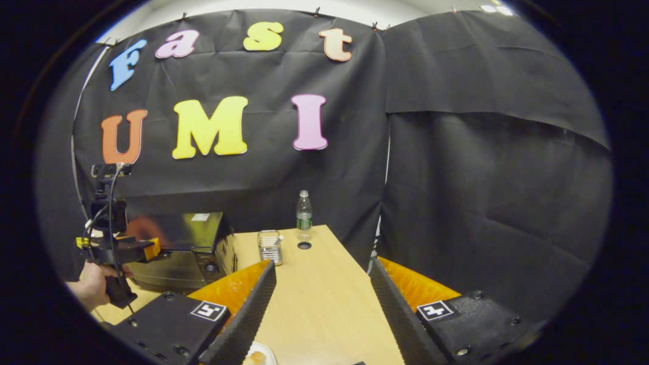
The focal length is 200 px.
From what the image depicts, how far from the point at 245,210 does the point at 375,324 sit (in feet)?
2.527

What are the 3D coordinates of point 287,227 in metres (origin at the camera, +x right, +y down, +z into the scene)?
(-0.188, 0.259, 0.959)

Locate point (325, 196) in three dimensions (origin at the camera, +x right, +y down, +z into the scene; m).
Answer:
(0.005, 0.081, 1.010)

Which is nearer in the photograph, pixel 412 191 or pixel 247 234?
pixel 247 234

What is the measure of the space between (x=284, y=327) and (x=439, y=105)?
1062 millimetres

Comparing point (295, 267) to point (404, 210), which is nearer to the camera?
point (295, 267)

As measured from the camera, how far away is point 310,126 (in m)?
0.909

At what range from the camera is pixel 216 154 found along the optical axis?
0.777m

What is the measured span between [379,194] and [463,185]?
54.5 centimetres

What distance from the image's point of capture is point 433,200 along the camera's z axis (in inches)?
30.55

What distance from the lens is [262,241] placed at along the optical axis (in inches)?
24.31

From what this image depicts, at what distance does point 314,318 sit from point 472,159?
2.609 feet

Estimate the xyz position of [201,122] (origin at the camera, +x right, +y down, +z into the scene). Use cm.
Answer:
(-56.4, -31.6, 71.7)

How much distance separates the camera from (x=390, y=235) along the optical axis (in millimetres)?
1065

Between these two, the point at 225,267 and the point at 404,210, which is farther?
the point at 404,210

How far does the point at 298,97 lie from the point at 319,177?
47.1 centimetres

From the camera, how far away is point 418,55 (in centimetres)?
72.0

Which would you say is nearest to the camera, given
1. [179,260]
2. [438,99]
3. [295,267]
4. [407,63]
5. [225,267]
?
[179,260]

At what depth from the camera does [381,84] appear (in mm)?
986

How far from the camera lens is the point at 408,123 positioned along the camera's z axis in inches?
35.41

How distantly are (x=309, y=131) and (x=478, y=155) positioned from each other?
0.765m

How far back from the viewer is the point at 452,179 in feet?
2.225

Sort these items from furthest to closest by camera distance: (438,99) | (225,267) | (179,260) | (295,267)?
(438,99)
(295,267)
(225,267)
(179,260)
